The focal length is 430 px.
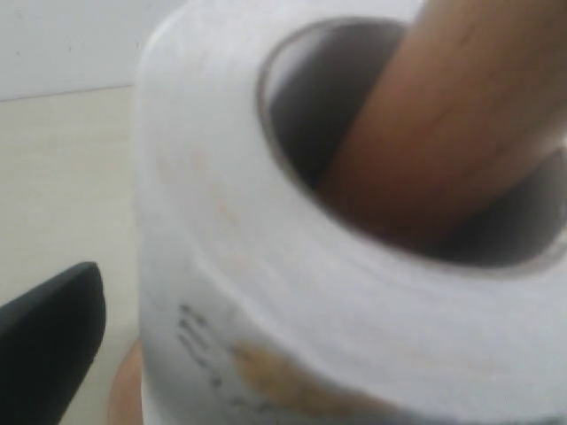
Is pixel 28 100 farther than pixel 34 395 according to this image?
Yes

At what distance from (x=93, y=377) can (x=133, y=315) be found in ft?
0.14

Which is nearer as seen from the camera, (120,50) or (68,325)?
(68,325)

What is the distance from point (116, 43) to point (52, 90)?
7.1 centimetres

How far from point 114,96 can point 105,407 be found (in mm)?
268

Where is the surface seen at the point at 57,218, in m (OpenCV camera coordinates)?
(-0.165, 0.019, 0.323)

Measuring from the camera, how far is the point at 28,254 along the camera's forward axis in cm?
30.3

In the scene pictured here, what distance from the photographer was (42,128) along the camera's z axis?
365 mm

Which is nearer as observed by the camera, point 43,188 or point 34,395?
point 34,395

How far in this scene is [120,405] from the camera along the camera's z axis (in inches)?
9.69

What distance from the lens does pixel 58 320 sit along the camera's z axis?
0.10m

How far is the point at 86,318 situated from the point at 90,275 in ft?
0.03

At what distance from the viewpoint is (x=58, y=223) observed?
32.1 cm

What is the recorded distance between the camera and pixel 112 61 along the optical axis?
386 millimetres

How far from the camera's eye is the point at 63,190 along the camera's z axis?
0.34 metres

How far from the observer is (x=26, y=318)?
86mm

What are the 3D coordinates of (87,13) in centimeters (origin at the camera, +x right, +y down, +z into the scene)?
(-15.0, -13.8, 34.0)

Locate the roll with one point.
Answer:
(292,293)
